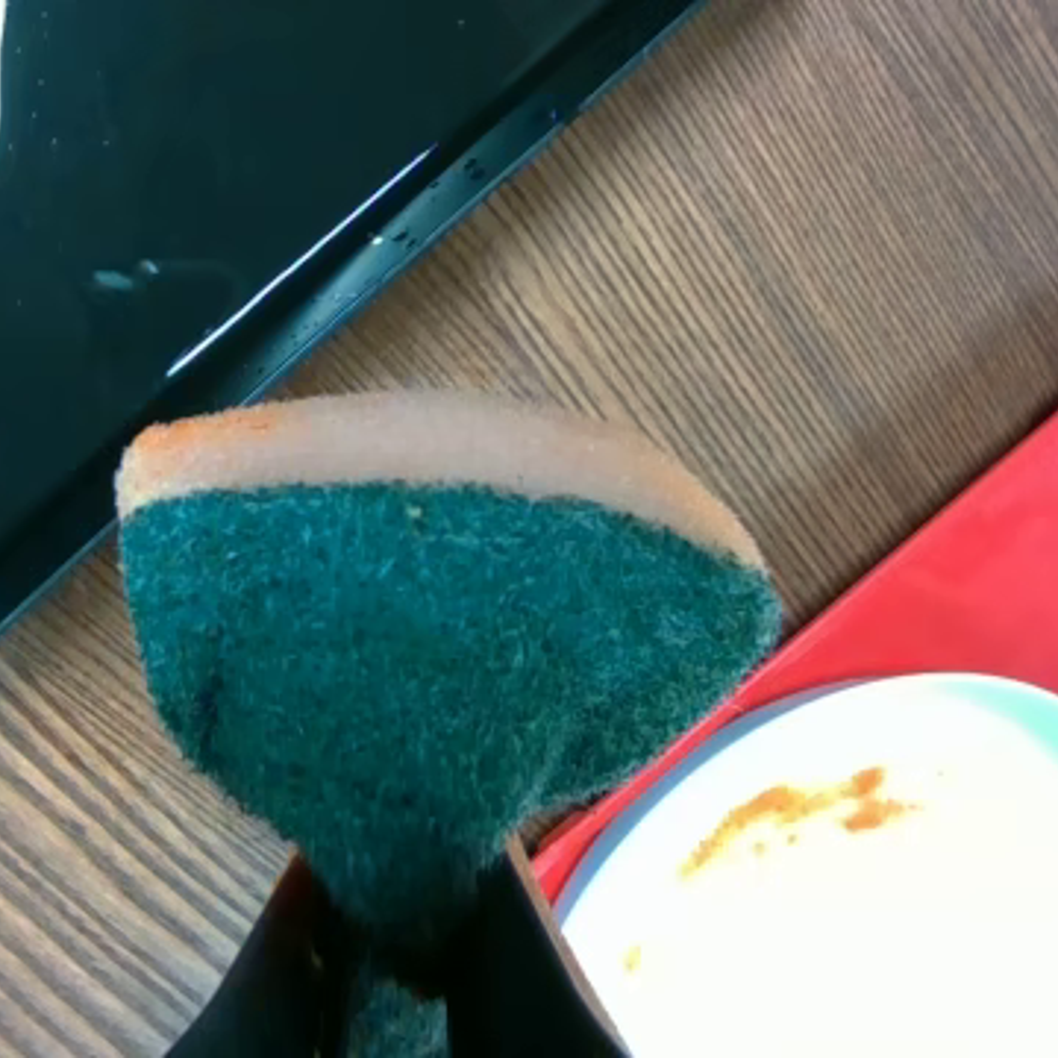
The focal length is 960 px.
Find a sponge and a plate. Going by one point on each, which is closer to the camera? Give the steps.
Sponge: at (454, 601), depth ≈ 7.0 cm
Plate: at (886, 886), depth ≈ 24.6 cm
Depths: 7.0 < 24.6
Answer: sponge
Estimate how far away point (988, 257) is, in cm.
21.9
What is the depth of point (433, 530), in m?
0.07
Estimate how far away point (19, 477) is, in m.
0.18
